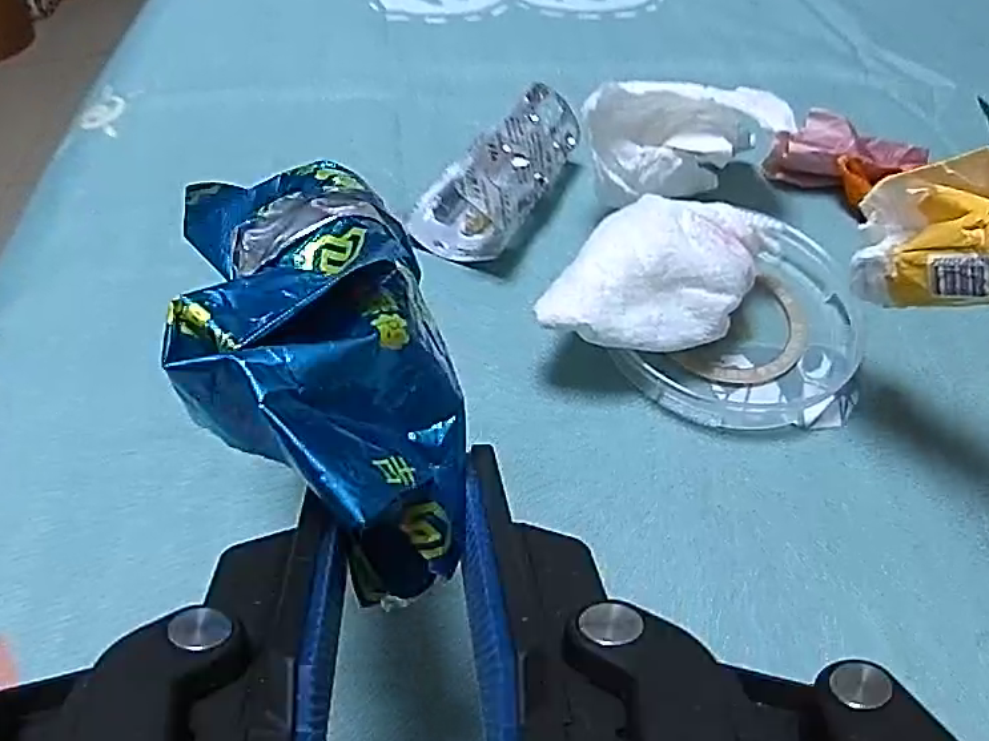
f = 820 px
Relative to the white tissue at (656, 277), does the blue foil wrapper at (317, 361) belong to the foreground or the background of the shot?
the foreground
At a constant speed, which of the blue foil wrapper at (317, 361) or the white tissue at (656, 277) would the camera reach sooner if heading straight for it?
the blue foil wrapper
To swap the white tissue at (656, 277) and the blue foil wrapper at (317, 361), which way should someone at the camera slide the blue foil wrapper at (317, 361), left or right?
right
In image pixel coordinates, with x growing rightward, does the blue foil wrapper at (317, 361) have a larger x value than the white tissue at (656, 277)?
no
